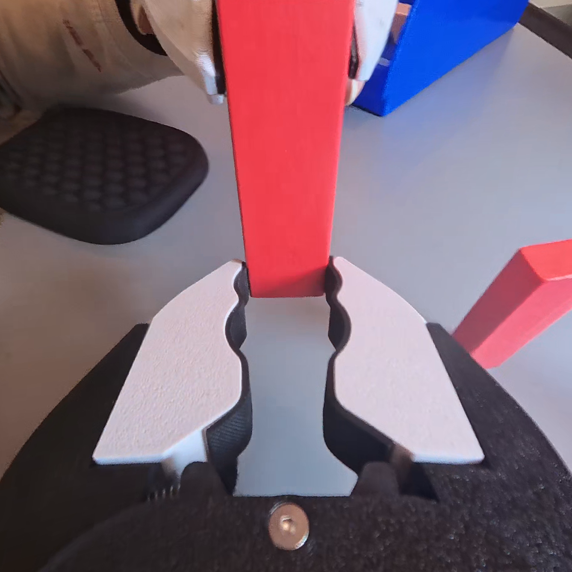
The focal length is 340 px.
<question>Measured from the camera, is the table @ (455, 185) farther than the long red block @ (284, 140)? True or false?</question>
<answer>true</answer>
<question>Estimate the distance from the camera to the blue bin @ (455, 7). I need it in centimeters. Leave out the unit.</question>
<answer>27.9</answer>
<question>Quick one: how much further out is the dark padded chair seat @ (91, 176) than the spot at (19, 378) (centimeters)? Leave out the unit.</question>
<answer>6.8</answer>
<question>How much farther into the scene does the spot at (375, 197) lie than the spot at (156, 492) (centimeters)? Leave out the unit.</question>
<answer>20.0</answer>
